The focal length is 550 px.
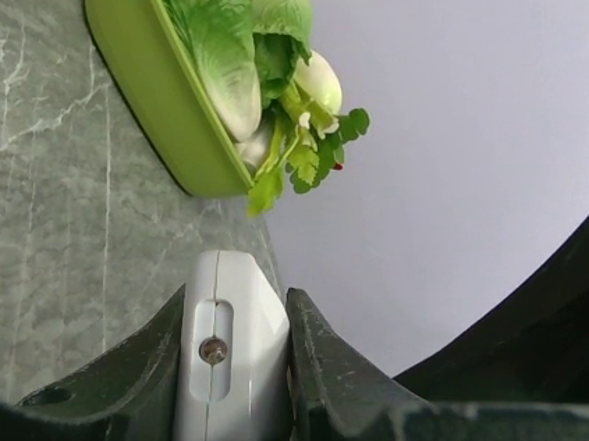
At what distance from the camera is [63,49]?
42.6 cm

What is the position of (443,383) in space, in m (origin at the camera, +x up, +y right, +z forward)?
(-0.051, 0.046, 0.170)

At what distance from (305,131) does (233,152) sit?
0.282ft

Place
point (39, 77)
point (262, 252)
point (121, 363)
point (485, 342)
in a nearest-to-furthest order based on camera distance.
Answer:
point (121, 363) → point (485, 342) → point (39, 77) → point (262, 252)

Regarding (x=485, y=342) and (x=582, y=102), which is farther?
(x=582, y=102)

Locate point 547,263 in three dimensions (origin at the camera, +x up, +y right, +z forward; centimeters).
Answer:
(-1.3, 7.6, 16.5)

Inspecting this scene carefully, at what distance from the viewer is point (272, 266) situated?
0.790 metres

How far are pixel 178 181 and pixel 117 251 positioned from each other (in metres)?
0.157

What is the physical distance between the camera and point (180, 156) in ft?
1.689

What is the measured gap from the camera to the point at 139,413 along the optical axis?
0.227 feet

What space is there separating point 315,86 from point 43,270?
38.5 centimetres

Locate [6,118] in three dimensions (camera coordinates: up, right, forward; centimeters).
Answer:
(6.4, -18.1, 33.5)

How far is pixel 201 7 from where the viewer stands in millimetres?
445

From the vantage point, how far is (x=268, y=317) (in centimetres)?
10.4

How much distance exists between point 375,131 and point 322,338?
0.753 metres

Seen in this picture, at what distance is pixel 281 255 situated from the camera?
0.851 meters

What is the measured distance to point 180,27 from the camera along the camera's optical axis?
448mm

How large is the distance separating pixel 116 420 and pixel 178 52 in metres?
0.422

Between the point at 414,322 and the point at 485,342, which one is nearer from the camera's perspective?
the point at 485,342

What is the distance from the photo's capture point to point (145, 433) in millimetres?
72

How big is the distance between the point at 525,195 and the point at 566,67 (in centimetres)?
18.6

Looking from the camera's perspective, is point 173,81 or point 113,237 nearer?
point 113,237

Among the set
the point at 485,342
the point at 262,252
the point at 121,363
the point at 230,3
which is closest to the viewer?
the point at 121,363
